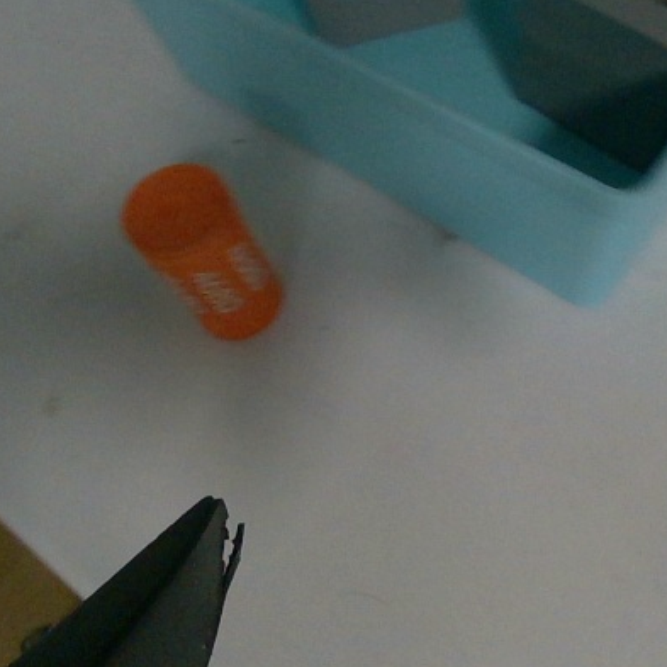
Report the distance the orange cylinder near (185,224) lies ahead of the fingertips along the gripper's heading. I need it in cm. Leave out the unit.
18.5
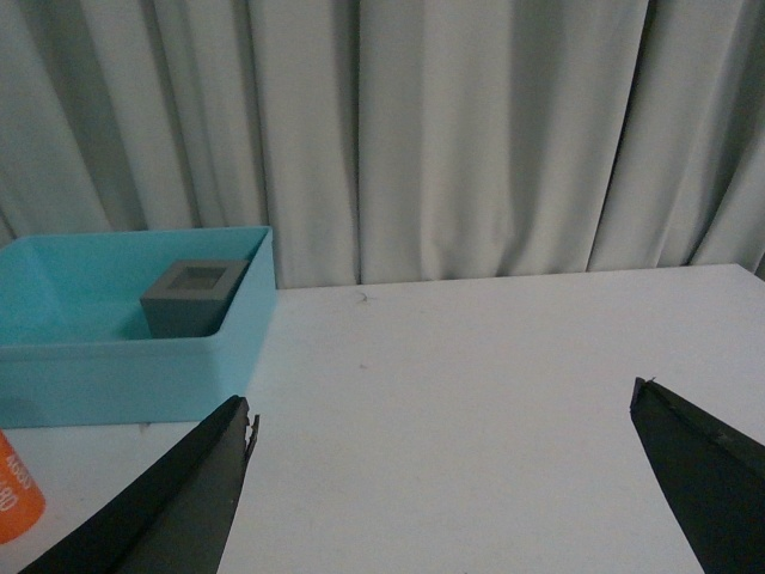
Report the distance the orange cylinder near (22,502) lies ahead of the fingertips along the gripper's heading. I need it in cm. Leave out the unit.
14.7
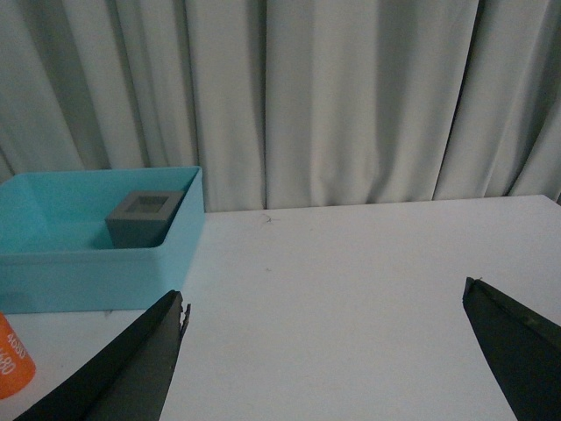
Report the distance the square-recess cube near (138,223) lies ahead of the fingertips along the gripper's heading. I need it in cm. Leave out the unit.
33.9
